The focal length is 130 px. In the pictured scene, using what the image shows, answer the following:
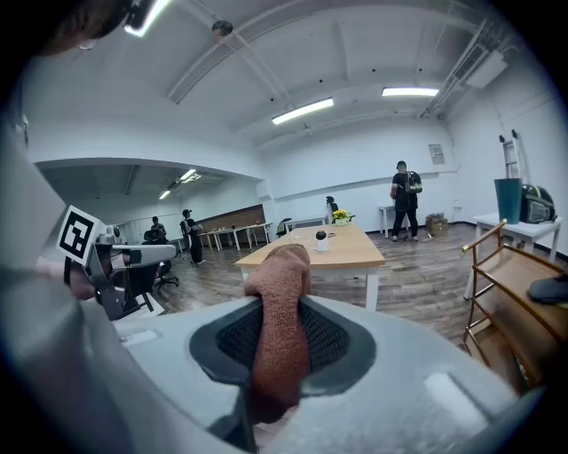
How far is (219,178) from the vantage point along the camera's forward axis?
459.8 cm

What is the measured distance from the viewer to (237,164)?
2.89 m

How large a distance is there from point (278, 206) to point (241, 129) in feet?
7.97

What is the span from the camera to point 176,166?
1755mm

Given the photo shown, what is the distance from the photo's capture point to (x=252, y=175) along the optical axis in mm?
3376

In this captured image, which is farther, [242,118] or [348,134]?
[348,134]

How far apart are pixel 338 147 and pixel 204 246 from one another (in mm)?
6787

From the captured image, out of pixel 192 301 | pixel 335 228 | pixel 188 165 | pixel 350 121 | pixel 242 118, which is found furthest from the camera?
pixel 350 121

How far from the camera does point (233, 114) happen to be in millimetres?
2323

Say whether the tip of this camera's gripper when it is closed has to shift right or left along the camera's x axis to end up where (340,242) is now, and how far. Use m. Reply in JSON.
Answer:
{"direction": "right", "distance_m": 0.357}

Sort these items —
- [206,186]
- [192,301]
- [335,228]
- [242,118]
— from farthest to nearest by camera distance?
[206,186] → [242,118] → [192,301] → [335,228]

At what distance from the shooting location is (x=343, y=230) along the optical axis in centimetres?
116.2

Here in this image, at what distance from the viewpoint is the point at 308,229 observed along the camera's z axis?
1.62 meters

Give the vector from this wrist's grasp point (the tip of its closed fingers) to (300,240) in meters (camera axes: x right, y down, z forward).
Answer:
(0.126, 0.049, 0.975)

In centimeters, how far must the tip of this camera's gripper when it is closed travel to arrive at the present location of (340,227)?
134.2

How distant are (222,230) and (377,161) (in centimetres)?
525.0

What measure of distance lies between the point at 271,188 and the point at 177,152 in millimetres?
2773

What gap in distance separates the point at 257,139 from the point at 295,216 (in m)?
2.57

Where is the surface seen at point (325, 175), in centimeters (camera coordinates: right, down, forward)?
(108.0, -145.8, 344.7)

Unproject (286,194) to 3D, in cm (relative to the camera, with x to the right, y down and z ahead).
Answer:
(1.3, -102.2, 398.5)

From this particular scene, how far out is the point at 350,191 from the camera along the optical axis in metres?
3.35

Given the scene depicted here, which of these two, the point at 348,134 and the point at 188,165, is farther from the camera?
the point at 348,134

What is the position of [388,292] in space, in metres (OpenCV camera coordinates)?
(1.086, 0.678, 1.138)

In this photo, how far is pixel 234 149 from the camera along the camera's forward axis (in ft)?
9.24

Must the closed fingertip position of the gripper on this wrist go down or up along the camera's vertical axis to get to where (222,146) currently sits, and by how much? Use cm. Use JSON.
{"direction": "up", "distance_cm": 182.2}

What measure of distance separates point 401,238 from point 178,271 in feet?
18.11

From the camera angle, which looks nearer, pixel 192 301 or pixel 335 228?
pixel 335 228
